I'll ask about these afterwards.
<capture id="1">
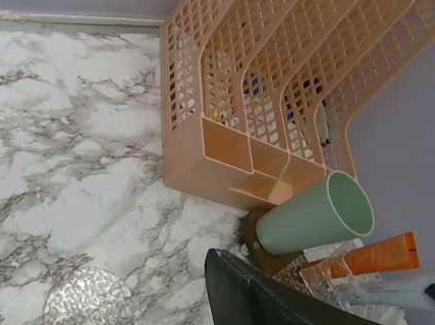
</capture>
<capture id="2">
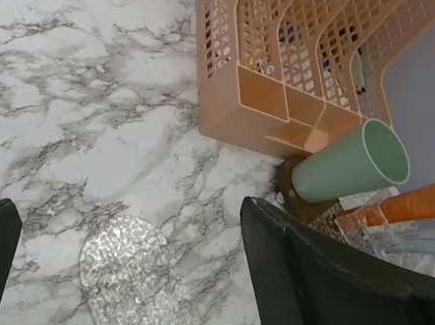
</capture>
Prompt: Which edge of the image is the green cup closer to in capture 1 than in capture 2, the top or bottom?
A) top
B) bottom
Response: B

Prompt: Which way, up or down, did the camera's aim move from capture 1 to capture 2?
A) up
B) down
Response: B

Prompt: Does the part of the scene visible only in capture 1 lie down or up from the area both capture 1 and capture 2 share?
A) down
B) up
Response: B

